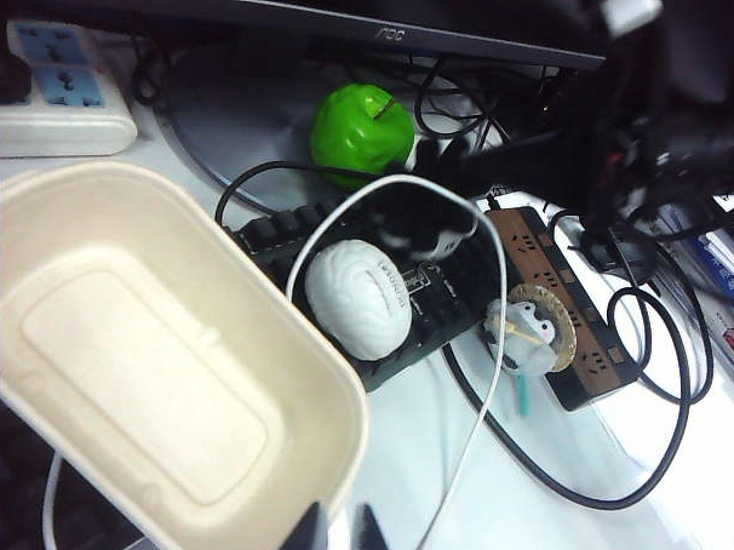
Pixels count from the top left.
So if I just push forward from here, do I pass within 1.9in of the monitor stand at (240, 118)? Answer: No.
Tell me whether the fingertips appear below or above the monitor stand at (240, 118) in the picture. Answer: Below.
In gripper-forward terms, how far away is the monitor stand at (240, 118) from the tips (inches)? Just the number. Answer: 15.3
